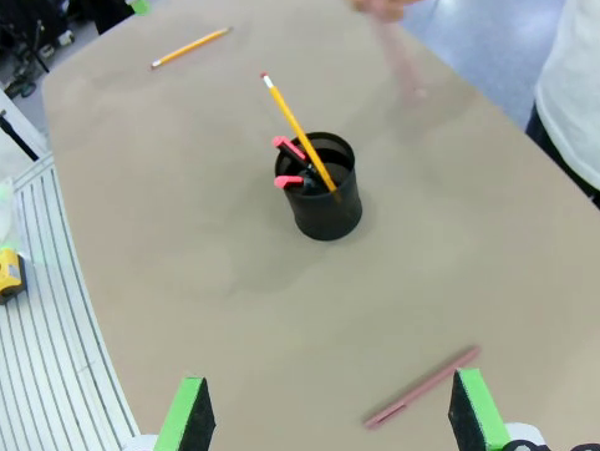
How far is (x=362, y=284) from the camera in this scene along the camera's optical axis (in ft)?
1.60

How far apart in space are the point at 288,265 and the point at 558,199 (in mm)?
338

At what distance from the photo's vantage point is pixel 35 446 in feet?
1.98

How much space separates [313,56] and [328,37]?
0.164 feet

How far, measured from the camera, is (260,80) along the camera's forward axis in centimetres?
67.4

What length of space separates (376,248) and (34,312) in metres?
0.63

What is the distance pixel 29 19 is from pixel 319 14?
8.348 ft

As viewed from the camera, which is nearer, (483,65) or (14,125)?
(14,125)

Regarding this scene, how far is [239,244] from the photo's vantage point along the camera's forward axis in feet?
1.78

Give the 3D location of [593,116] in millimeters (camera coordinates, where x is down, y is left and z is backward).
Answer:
(-169, -428, -554)

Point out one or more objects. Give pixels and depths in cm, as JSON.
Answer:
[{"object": "reddish-brown pen", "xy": [421, 389], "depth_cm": 41.6}]

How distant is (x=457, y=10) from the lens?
209.1cm

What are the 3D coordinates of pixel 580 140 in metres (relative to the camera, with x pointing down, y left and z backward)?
(-0.141, -0.435, -0.602)

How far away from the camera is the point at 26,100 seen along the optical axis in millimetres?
2366

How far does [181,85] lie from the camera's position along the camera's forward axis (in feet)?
2.33

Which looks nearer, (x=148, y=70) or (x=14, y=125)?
(x=148, y=70)

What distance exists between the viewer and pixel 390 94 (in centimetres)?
61.2

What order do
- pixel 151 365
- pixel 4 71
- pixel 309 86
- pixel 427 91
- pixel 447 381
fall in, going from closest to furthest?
1. pixel 447 381
2. pixel 151 365
3. pixel 427 91
4. pixel 309 86
5. pixel 4 71
